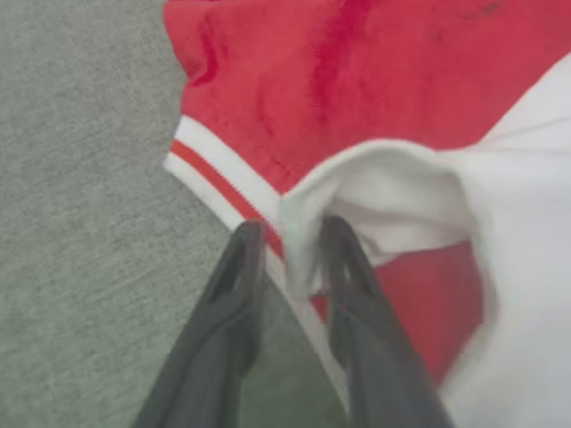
Estimate the camera's range to the spot at (98, 412). Report lengths in mm. A rough figure will do. Answer in JSON. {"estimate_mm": 101}
Pick the nearer of the spot at (2, 227) and the spot at (453, 332). Answer in JSON. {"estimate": "spot at (453, 332)"}
At what distance from the camera does the spot at (551, 244) appear, in mm? A rough figure will do. Answer in JSON. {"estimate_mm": 95}
